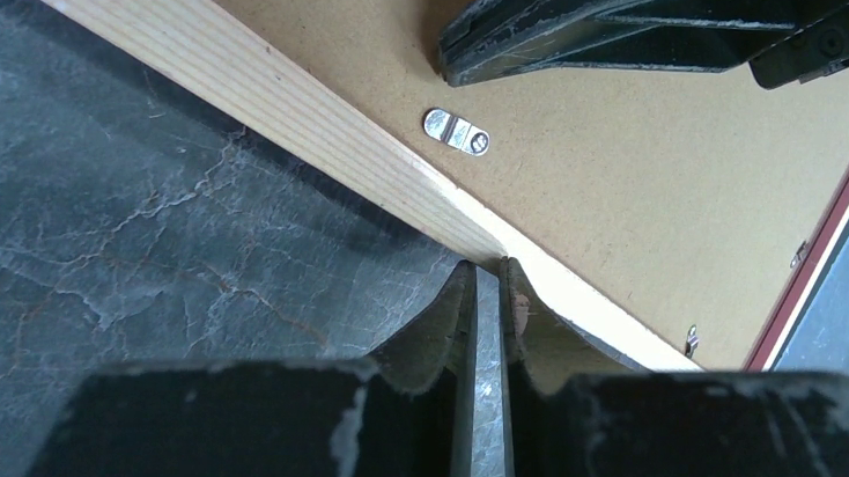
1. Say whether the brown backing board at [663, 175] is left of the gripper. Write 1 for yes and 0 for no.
0
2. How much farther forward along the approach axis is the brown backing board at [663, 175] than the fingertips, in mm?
60 mm
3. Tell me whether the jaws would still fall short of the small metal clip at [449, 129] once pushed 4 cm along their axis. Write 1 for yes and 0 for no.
0
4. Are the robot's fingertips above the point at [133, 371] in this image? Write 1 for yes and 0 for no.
1
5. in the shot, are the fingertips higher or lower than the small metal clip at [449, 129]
lower
